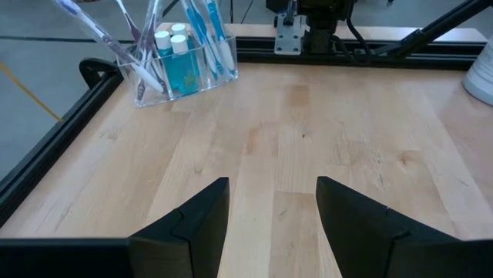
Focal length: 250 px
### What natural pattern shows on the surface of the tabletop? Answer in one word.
Woodgrain

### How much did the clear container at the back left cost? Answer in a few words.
Can't tell from the photo

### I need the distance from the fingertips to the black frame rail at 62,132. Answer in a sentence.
The black frame rail at 62,132 is 36.5 centimetres away.

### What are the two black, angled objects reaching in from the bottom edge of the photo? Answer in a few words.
The gripper's fingers

